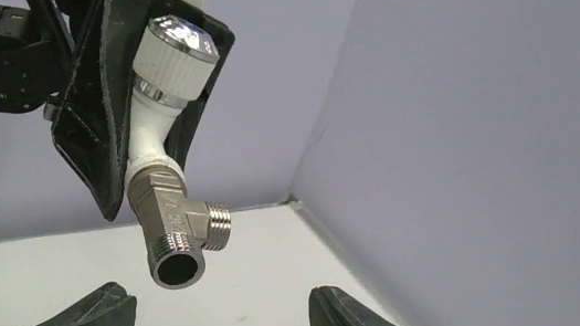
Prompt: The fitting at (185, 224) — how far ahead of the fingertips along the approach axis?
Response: Roughly 3.6 centimetres

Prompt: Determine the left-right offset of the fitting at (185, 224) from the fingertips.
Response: 1.4 centimetres left

